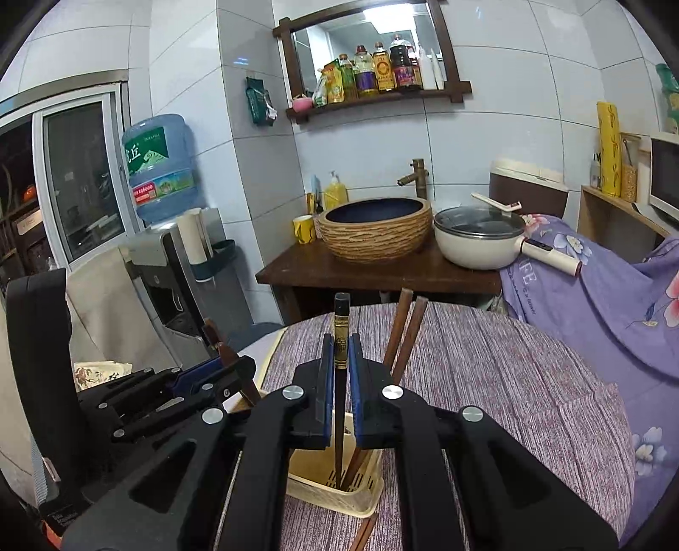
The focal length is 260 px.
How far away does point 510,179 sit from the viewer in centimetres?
65.7

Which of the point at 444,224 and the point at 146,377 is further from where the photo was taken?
the point at 444,224

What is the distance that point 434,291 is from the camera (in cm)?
67.6

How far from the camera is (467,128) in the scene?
0.816 metres

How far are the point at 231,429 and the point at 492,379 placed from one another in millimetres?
417

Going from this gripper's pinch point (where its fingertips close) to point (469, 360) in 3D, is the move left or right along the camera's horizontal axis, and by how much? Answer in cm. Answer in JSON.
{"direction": "right", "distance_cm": 22.6}

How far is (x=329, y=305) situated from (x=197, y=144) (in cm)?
85.5

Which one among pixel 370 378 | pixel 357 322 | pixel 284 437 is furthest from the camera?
pixel 357 322

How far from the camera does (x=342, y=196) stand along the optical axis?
3.605 feet

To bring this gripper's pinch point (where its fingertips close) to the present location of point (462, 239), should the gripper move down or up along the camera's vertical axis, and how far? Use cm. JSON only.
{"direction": "up", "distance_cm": 12.4}

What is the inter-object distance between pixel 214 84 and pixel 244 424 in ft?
3.336

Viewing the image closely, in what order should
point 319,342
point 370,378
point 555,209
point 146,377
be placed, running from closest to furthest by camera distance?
point 370,378
point 146,377
point 319,342
point 555,209

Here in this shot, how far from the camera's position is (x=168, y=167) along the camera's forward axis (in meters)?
0.702

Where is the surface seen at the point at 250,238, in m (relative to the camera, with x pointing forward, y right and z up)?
(0.923, -0.328, 0.129)

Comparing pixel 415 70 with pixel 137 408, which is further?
pixel 415 70

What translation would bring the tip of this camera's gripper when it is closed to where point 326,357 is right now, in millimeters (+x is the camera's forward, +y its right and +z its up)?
(-25, -6, 2)

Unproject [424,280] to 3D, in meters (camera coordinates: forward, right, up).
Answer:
(0.674, 0.228, -0.019)

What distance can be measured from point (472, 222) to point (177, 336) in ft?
3.878

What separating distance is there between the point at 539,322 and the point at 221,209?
1.100 metres

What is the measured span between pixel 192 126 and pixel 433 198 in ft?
3.351

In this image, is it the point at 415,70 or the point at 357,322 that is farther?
the point at 415,70

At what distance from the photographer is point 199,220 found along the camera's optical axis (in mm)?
728

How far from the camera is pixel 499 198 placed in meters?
0.724

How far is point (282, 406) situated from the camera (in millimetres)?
72

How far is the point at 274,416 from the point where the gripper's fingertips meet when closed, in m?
0.065

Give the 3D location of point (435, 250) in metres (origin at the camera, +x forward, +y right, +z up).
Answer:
(0.817, 0.316, 0.076)

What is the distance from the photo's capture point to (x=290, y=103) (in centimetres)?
99.5
